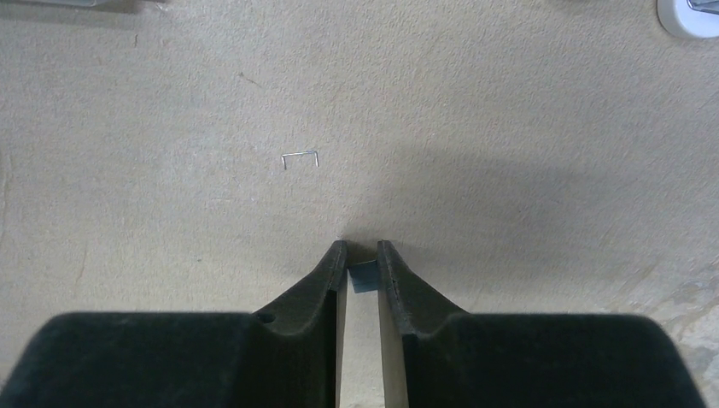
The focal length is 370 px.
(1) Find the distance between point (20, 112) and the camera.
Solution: 5.3 inches
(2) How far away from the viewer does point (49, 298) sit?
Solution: 6.7 inches
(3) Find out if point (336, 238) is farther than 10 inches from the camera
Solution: no
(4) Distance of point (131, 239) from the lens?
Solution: 6.1 inches
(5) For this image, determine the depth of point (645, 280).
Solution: 6.1 inches
